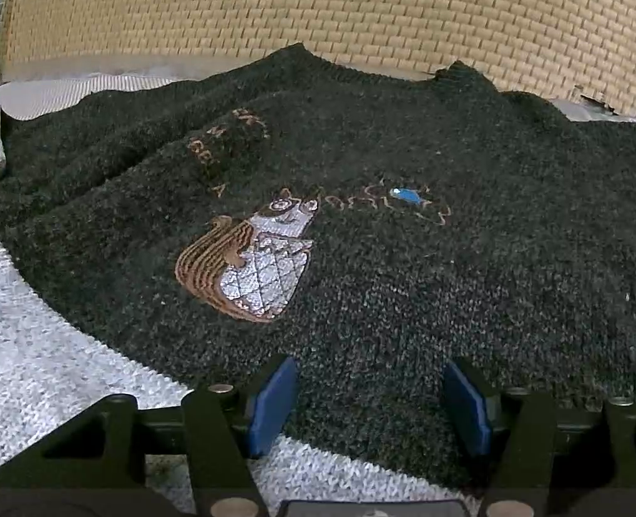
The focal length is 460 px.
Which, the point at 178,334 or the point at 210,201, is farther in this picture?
the point at 210,201

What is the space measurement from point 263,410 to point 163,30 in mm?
589

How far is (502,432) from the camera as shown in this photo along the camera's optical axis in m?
0.093

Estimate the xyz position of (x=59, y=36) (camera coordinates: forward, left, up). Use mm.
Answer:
(602, 418, 349)

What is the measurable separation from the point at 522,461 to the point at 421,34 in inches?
18.97

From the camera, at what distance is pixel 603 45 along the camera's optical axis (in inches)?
15.42

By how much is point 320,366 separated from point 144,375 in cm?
5.9

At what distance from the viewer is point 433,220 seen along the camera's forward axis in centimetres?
21.1

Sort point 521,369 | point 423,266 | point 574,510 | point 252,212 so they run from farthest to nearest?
point 252,212, point 423,266, point 521,369, point 574,510

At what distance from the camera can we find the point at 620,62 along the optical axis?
0.391 metres

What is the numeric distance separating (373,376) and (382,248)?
0.064 m

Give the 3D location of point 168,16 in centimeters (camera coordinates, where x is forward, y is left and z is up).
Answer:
(53.7, 20.3, 31.7)

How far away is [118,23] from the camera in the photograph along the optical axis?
1.850ft

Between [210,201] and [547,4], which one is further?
[547,4]

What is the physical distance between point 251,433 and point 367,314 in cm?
7.5

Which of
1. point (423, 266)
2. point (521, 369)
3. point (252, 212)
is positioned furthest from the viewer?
point (252, 212)

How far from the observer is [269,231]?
20.9 centimetres

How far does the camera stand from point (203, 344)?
15.6 centimetres

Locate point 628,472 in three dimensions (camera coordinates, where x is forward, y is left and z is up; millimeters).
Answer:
(59, -50, -36)

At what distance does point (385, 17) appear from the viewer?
0.461m

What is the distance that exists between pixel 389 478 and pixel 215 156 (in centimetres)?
19.7

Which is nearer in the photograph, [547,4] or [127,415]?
[127,415]

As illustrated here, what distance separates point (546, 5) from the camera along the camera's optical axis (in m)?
0.398
